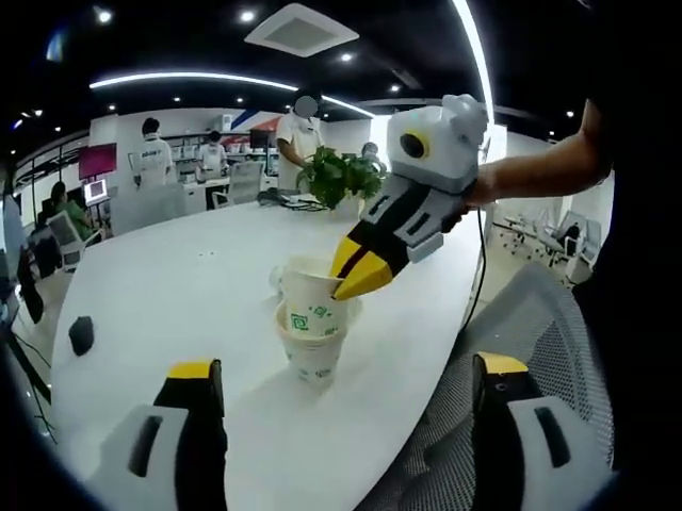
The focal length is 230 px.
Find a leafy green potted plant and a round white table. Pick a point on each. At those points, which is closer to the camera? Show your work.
Leafy green potted plant: at (340, 176), depth ≈ 80.6 cm
Round white table: at (192, 286), depth ≈ 39.3 cm
Compare the depths: 39.3 < 80.6
Answer: round white table
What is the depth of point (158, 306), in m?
0.31
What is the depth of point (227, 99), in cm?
393.6
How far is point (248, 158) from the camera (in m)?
4.75
